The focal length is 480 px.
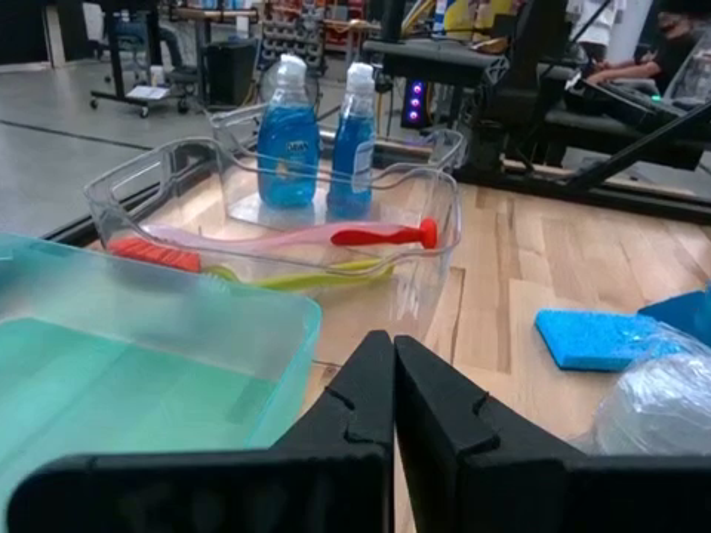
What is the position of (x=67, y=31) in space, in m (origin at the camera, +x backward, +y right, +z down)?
(-4.137, -2.504, -2.041)

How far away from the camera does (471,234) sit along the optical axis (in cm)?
57.6

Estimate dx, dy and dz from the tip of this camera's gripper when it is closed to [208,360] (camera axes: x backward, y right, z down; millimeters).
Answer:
(-235, -116, 48)

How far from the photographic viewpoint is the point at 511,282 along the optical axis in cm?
49.1

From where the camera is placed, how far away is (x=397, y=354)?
0.094 m

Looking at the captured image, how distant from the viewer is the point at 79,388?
313mm

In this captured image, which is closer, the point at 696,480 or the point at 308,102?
the point at 696,480

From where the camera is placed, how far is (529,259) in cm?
53.4

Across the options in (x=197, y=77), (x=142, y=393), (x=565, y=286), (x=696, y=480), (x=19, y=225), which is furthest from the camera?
(x=197, y=77)

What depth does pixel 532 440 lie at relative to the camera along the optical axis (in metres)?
0.061

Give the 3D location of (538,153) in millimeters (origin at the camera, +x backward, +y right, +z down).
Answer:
(-751, 286, -177)

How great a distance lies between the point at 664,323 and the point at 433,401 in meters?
0.432

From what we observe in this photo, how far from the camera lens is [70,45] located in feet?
13.730

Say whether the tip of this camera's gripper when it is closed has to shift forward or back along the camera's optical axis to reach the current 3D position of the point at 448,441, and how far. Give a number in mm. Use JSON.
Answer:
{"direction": "back", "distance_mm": 45}

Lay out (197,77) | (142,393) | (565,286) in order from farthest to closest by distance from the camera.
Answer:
(197,77)
(565,286)
(142,393)

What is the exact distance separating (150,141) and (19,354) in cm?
296.6

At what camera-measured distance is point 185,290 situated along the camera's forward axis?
34.1 cm

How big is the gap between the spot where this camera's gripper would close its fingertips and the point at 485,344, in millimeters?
318

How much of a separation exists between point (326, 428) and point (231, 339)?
0.294m

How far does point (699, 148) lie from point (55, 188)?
2.645 m

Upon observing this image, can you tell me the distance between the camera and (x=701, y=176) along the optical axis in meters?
0.740

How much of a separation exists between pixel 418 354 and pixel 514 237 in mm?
517

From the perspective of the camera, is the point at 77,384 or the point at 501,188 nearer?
the point at 77,384

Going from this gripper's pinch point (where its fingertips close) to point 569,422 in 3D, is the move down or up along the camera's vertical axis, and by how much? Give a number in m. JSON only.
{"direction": "down", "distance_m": 0.091}

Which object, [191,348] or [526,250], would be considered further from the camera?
[526,250]

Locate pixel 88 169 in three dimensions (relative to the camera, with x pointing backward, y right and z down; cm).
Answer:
(-259.8, -145.8, -52.9)

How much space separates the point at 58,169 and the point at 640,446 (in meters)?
2.979
